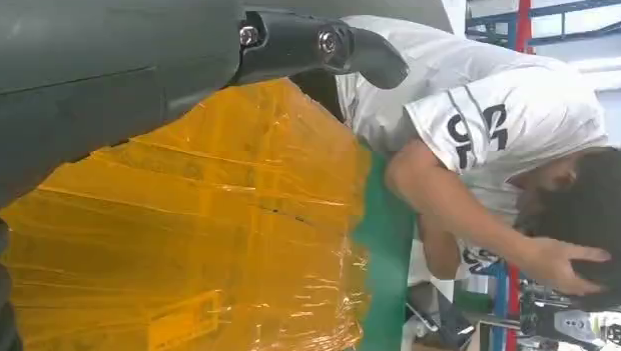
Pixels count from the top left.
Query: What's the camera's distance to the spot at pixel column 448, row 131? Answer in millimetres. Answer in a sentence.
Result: The spot at pixel column 448, row 131 sits 656 millimetres from the camera.
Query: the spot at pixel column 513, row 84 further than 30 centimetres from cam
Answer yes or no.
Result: yes
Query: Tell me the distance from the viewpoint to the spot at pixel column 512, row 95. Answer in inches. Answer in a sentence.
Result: In this image, the depth of the spot at pixel column 512, row 95 is roughly 26 inches.
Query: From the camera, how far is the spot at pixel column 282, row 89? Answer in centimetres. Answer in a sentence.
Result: The range from the camera to the spot at pixel column 282, row 89 is 47 centimetres.
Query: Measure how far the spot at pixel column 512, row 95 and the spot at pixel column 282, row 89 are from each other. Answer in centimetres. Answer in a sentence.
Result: Taking depth into account, the spot at pixel column 512, row 95 and the spot at pixel column 282, row 89 are 40 centimetres apart.
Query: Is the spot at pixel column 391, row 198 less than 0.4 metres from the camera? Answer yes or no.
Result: no
